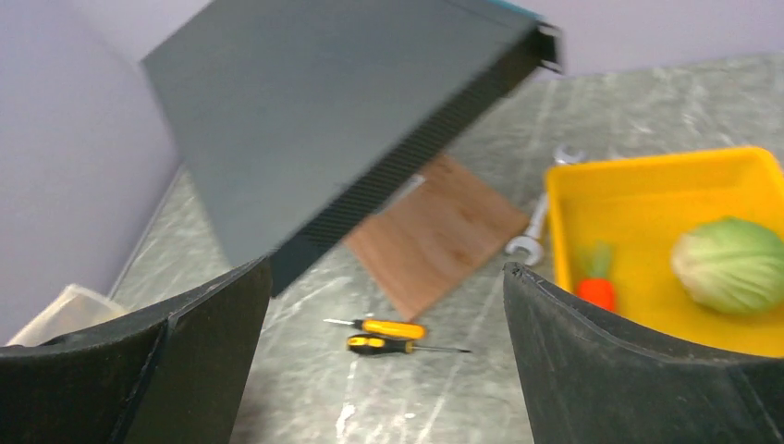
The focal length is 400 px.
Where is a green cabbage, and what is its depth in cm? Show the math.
Pixel: (728, 253)
Opposite edges: (727, 217), (727, 313)
Size in the image = 313 − 217 = 96 px
True size ≈ 9.6 cm
Depth = focal length × true size / size in the image = 400 × 9.6 / 96 = 40.0 cm
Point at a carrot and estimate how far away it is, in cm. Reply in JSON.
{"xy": [594, 289], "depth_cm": 44.7}
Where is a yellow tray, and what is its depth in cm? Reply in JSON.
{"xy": [630, 203], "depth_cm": 53.2}
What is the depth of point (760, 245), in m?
0.382
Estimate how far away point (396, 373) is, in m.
0.504
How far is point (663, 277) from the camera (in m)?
0.469
